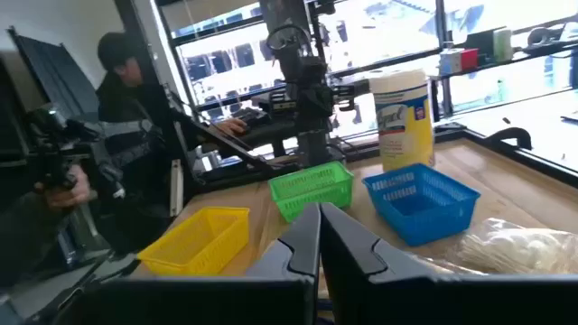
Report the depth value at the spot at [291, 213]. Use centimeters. Around 52.5 cm
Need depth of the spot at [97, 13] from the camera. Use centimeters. Around 301.5 cm
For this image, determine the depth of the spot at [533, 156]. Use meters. Around 0.527 m
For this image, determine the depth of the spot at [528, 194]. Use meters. Around 0.449 m
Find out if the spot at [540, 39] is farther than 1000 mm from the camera Yes
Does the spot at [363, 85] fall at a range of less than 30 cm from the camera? No
